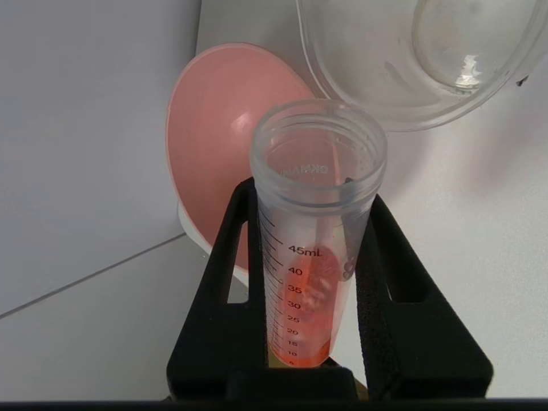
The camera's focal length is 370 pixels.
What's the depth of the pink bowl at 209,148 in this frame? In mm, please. Its depth is about 291 mm.
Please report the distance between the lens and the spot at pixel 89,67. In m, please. Its depth is about 0.268 m.
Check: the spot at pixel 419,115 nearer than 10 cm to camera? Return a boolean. false
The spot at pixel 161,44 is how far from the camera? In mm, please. Estimated at 304 mm.
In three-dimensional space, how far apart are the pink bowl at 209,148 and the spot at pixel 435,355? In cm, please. Roughly 24.9 cm in a straight line.
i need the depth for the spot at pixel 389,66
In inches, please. It's roughly 9.0 in from the lens.
